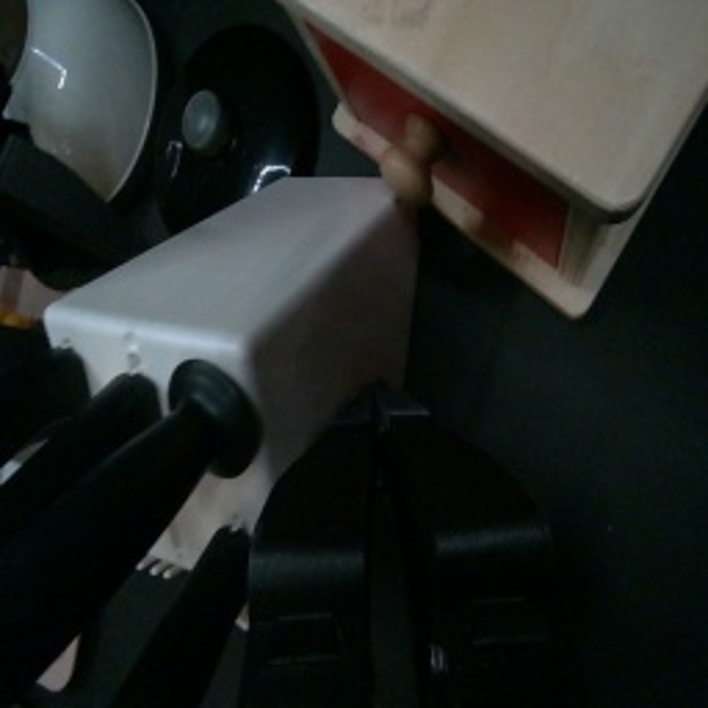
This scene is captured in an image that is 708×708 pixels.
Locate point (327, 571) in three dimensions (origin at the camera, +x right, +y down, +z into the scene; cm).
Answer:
(-0.5, 2.7, 7.1)

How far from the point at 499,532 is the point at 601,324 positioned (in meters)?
0.138

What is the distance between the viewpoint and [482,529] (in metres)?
0.073

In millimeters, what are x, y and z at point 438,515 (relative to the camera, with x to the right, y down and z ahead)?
(15, 22, 77)

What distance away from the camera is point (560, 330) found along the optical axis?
0.187m

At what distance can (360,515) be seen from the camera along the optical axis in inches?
3.08

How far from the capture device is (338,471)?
0.300 feet

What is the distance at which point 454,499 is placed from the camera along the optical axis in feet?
0.263

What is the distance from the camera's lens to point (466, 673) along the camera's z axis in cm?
6.6

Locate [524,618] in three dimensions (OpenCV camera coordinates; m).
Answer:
(0.027, 0.032, 0.070)

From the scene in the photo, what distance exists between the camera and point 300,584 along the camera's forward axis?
0.232 ft

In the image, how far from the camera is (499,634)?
0.069 metres

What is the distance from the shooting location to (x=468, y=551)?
7.1 cm
